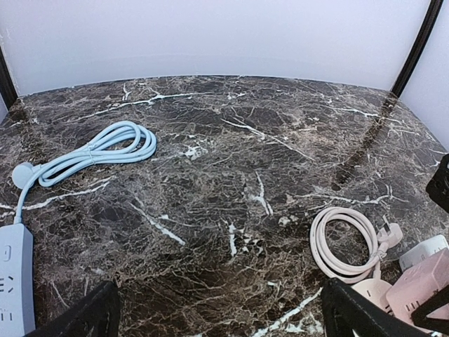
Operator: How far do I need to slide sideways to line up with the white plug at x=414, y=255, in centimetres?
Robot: Right by 24.7 centimetres.
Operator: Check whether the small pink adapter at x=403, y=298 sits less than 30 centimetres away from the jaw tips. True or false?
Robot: True.
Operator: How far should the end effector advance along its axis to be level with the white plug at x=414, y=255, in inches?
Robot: 3.9 inches.
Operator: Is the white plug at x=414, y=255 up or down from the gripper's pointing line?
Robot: Down.
